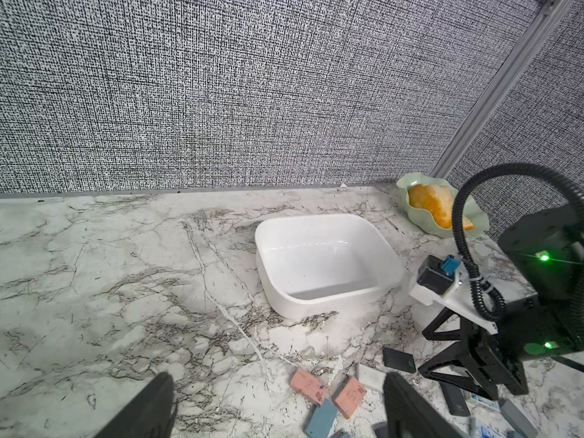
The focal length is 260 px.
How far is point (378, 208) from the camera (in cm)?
65.3
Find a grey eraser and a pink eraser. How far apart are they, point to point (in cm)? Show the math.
Grey eraser: pixel (511, 413), depth ≈ 36.1 cm
Pink eraser: pixel (351, 395), depth ≈ 33.2 cm
Gap in the image plane ≈ 23.5 cm
Depth gap = 36.1 - 33.2 = 2.9 cm
Straight-line distance = sqrt(gap in the image plane^2 + depth gap^2) = sqrt(23.5^2 + 2.9^2) = 23.7 cm
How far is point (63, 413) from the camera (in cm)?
26.4
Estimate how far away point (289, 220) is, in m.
0.452
